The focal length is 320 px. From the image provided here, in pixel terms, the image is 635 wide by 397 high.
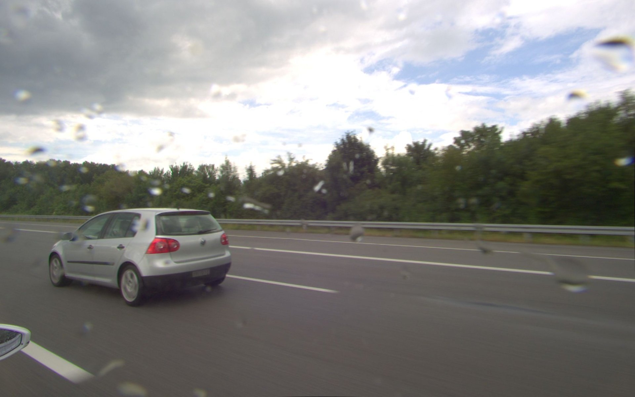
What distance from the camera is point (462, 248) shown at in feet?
40.1

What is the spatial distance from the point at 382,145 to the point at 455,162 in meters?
9.59

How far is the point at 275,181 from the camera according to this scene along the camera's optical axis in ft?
111

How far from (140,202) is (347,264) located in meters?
48.4

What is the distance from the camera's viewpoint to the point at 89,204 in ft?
192

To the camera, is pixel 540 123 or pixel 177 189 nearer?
pixel 540 123

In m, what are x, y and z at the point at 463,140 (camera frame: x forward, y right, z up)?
(34.72, 15.54, 6.64)

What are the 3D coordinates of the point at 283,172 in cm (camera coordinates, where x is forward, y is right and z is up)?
(3465, -369, 325)

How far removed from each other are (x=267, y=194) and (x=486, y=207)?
19563mm

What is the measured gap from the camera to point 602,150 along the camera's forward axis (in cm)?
1819

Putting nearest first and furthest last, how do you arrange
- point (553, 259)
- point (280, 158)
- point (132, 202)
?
point (553, 259) < point (280, 158) < point (132, 202)

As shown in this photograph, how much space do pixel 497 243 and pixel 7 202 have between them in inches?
4081

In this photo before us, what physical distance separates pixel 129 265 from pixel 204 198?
35656 millimetres

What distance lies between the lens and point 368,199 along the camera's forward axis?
29.5m

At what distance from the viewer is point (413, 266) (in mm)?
8406

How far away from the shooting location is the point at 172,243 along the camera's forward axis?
4442 mm

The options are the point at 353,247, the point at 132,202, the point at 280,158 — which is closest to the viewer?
the point at 353,247

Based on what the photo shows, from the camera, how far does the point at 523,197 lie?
24596 mm

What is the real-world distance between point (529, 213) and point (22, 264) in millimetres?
26100

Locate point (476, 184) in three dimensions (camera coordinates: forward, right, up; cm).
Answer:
(2588, 1267, 156)

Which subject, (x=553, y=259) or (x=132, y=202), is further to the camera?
(x=132, y=202)

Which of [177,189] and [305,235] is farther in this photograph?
[177,189]

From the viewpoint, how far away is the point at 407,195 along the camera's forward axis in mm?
29324
